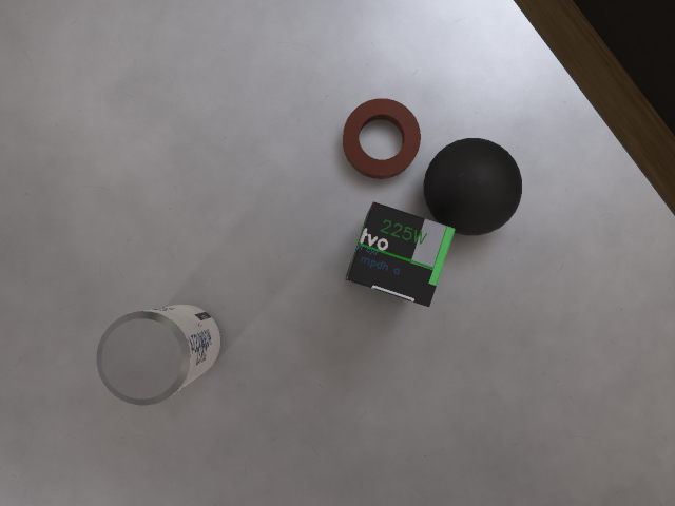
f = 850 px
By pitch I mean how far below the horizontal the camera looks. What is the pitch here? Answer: 88 degrees
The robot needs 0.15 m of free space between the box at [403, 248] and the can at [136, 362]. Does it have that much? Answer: no
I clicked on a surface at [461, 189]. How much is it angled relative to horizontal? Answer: 23 degrees
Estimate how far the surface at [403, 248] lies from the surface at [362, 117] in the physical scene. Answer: 0.15 m
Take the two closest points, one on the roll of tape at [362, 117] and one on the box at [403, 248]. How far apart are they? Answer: 0.03 m
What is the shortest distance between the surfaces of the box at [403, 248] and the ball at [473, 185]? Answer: 0.01 m
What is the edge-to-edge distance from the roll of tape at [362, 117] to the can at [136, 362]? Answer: 0.15 m
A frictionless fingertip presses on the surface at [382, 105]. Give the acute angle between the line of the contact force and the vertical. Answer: 0 degrees
